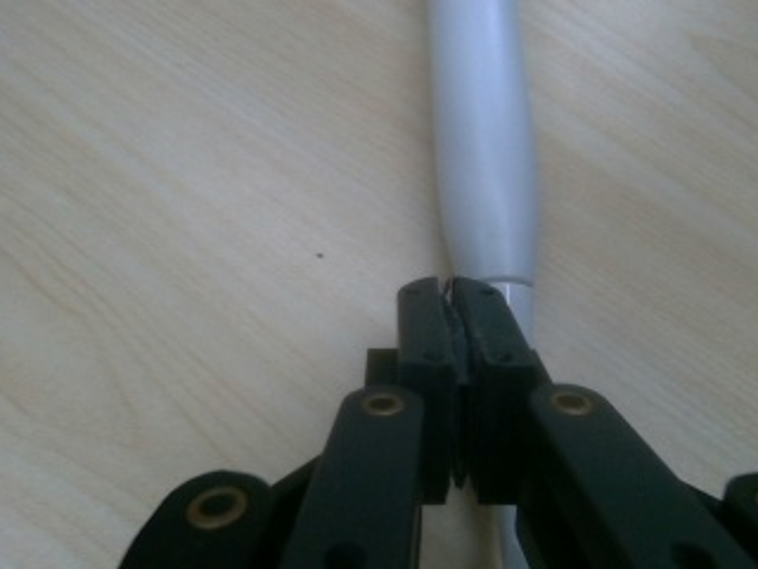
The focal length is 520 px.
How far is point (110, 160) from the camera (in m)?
0.138
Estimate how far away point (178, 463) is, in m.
0.113
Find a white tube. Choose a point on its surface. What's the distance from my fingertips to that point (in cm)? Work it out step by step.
Where the fingertips would meet: at (437, 314), depth ≈ 11.2 cm
White tube: at (484, 131), depth ≈ 13.3 cm
Forward = object depth - fingertip depth = 13.3 - 11.2 = 2.1 cm
Right of the fingertips ≈ 1.4 cm
Down from the fingertips ≈ -4.6 cm
Distance = √(forward² + right² + down²) = √(2.1² + 1.4² + (-4.6)²) = 5.2 cm
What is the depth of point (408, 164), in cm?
14.4
